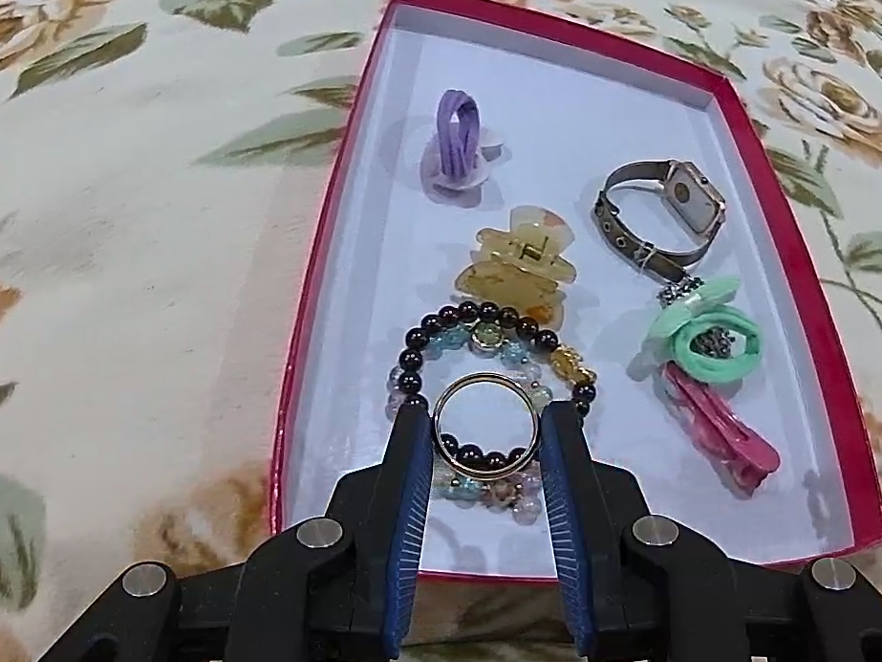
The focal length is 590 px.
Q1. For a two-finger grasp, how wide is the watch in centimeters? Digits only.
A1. 6

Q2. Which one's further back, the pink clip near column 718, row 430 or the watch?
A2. watch

